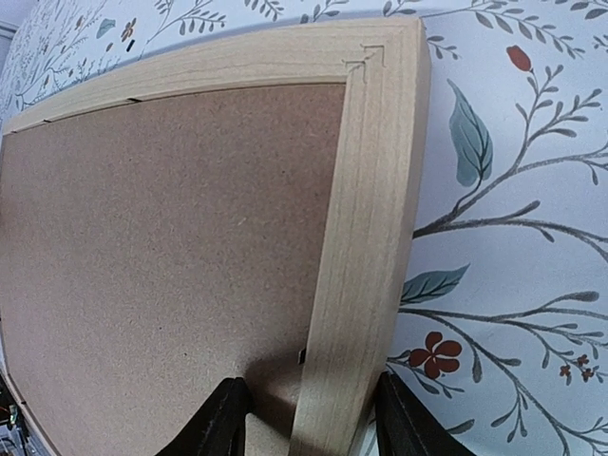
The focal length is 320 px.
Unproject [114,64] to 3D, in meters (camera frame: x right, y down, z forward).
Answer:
(-0.126, -0.107, 0.169)

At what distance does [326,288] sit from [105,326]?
13.1 centimetres

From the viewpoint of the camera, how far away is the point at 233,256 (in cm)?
10.8

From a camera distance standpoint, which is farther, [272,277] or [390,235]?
[272,277]

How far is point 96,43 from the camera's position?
0.612 feet

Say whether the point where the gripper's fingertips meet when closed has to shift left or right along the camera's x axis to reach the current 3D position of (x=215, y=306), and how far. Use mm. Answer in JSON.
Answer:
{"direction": "left", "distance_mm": 34}

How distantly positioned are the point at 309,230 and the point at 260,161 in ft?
0.09

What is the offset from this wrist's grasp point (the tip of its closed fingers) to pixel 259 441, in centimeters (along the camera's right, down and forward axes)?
(-1.9, 2.8, 1.0)

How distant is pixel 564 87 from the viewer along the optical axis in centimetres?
7.0

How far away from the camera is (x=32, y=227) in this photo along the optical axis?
201 millimetres

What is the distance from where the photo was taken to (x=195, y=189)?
0.12 metres

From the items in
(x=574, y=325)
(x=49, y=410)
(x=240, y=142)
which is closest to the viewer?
(x=574, y=325)

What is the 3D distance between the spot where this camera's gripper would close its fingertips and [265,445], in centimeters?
3.4

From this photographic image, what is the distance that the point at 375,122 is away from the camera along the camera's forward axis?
79 millimetres

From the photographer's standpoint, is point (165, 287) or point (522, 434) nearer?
point (522, 434)

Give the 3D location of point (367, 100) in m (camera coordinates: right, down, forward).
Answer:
(0.016, -0.033, 0.080)

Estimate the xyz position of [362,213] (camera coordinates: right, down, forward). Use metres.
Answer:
(0.014, -0.003, 0.079)

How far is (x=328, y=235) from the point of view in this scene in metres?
0.08

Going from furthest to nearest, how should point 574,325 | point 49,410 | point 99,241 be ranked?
point 49,410 → point 99,241 → point 574,325

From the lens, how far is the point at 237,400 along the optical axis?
88 millimetres

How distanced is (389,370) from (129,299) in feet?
0.38

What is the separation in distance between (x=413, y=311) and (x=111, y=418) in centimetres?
17.7

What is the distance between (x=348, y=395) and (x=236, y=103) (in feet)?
0.33

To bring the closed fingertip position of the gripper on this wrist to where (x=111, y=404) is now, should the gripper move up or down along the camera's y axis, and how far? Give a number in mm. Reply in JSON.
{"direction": "down", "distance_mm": 48}

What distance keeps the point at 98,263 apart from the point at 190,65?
111 mm

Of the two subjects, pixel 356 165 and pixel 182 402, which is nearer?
pixel 356 165

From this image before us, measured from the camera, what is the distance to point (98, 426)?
0.15 m
